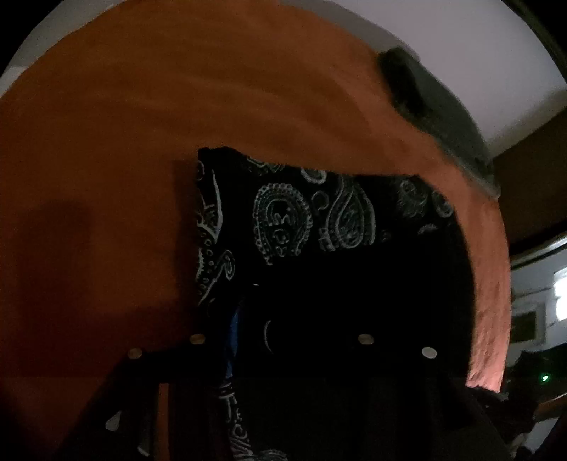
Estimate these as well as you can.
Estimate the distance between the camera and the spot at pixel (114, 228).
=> 10.3 cm
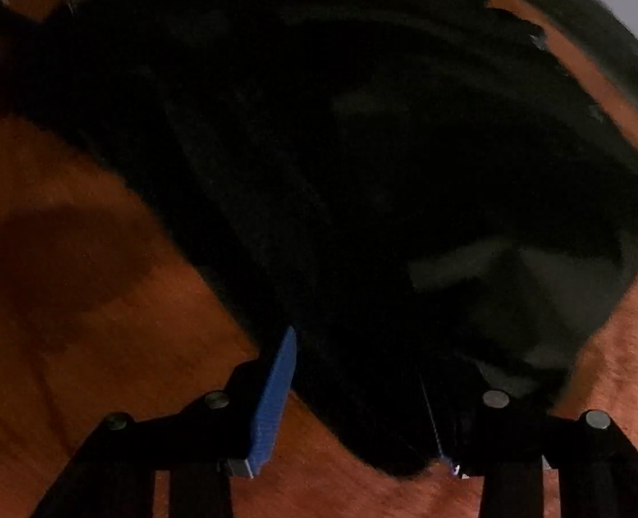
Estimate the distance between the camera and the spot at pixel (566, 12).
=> 40.6 cm
